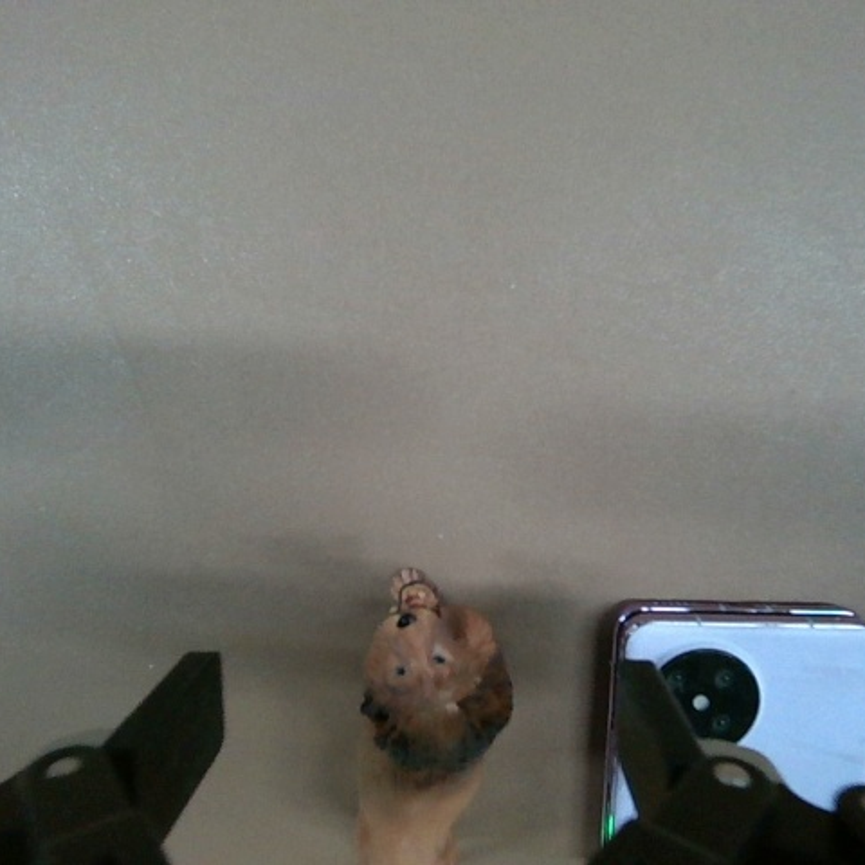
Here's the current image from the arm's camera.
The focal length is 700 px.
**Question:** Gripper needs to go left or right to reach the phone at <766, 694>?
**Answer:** Right

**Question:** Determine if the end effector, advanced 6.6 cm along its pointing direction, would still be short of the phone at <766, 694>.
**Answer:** Nope

